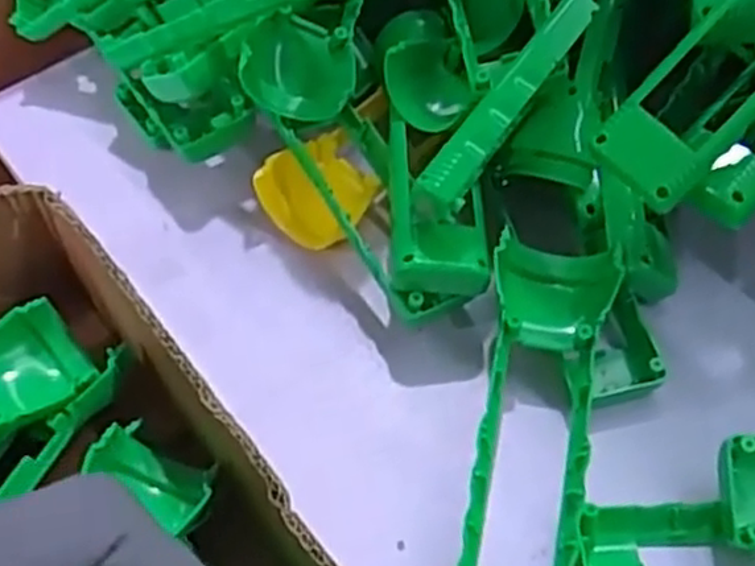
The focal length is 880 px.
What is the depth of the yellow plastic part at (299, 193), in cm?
42.8
